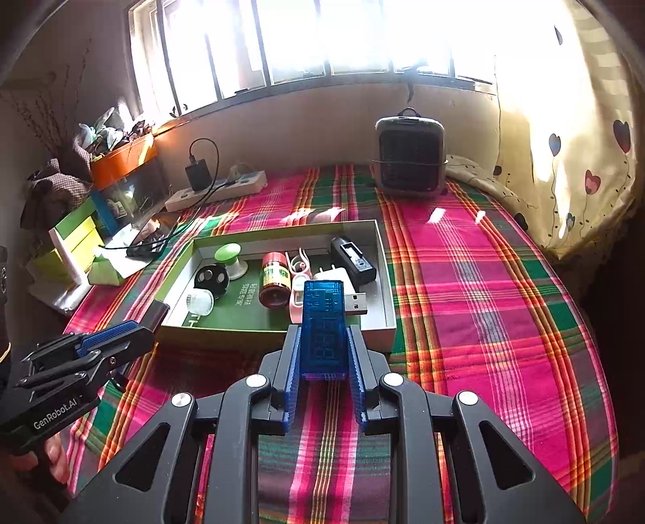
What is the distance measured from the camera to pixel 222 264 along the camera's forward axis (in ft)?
0.91

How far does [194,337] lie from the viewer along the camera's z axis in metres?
0.20

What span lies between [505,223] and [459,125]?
28.8 cm

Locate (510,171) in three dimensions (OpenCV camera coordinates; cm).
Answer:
(43.5, -22.8, 41.3)

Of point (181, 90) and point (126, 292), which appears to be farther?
point (181, 90)

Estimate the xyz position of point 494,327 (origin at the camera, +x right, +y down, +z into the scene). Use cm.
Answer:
(16.1, 5.3, 18.5)

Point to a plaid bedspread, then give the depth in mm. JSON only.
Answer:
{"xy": [463, 282], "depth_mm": 234}

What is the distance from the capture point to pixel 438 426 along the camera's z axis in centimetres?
6.3

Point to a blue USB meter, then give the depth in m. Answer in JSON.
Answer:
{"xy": [323, 322], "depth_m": 0.123}

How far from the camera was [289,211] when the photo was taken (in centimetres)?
40.2

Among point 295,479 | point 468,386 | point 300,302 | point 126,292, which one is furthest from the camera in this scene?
point 126,292

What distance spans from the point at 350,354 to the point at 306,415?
0.10 meters

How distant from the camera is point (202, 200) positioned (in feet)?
1.64

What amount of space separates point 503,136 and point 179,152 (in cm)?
82.6

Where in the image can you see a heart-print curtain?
(584, 141)

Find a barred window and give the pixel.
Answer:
[302,40]

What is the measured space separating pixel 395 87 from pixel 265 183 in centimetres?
36.5

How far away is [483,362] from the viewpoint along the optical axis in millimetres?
163

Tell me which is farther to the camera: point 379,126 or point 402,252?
point 379,126

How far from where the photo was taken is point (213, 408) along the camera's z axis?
0.223ft

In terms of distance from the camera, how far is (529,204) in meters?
0.37
